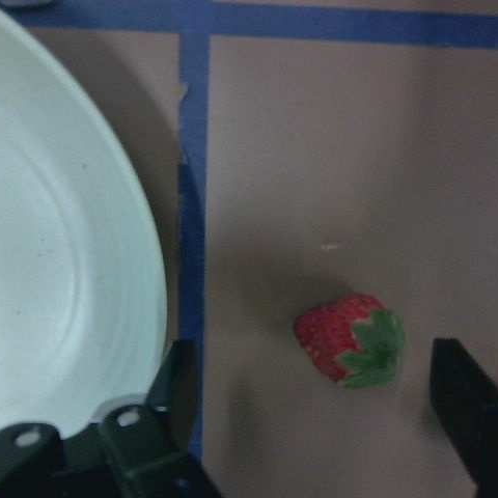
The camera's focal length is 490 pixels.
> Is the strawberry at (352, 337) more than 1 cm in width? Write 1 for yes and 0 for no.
1
